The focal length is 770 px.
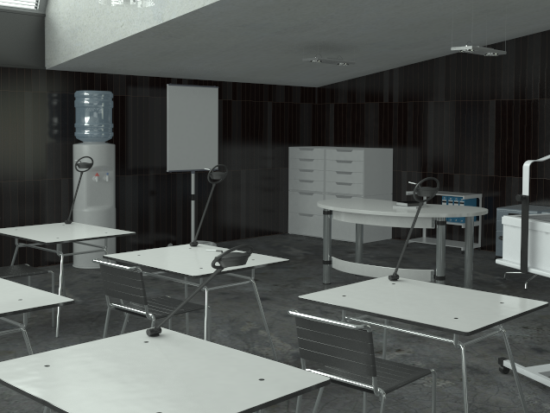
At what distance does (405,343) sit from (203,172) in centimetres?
467

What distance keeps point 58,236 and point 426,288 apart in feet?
9.41

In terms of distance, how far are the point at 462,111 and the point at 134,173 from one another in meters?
3.86

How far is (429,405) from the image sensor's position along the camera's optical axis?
4.00 m

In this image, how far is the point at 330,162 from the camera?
969 centimetres

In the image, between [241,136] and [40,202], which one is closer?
[40,202]

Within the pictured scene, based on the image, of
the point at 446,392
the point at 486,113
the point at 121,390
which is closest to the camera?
the point at 121,390

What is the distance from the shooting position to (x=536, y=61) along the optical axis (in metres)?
8.22

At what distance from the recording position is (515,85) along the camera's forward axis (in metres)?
8.42

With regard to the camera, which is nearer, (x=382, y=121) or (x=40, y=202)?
(x=40, y=202)

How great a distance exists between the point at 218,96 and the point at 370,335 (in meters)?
6.76

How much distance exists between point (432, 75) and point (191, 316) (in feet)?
15.9

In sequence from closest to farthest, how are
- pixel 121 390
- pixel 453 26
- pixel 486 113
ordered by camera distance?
pixel 121 390
pixel 453 26
pixel 486 113

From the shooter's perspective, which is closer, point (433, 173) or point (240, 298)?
point (240, 298)

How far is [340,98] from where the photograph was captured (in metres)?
10.3

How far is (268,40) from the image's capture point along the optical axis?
7349 millimetres

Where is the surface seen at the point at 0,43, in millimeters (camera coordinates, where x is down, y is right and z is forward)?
(-1557, -2615, 7394)

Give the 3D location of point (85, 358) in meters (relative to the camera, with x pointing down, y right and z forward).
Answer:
(0.51, -0.63, 2.63)

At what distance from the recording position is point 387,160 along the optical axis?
962 cm

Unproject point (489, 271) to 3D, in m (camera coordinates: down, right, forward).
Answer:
(0.65, 2.14, 7.59)

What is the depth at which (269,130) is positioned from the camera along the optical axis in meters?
9.97

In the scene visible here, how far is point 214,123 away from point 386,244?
258 centimetres

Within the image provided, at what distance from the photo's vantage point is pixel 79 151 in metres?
7.71
